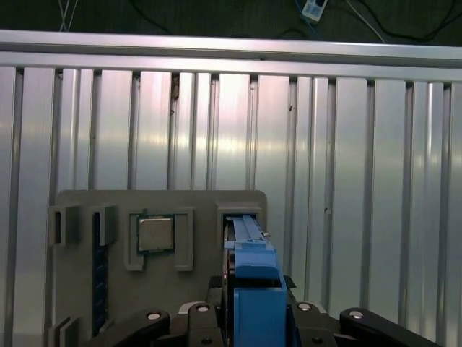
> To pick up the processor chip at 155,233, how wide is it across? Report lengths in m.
It measures about 0.032m.
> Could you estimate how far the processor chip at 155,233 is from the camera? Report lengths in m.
Roughly 0.271m.
